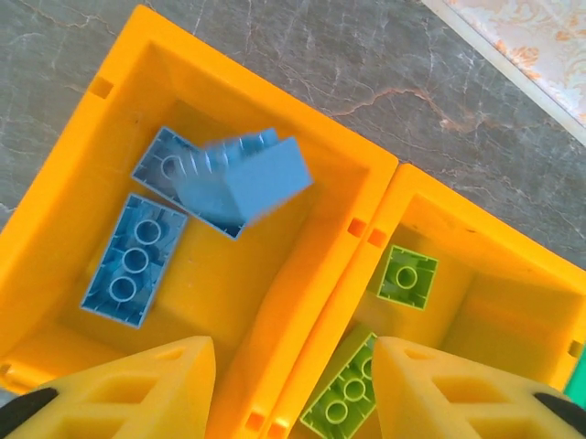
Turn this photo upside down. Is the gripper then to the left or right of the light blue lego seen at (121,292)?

Left.

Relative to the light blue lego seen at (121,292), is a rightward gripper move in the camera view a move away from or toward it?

Away from.

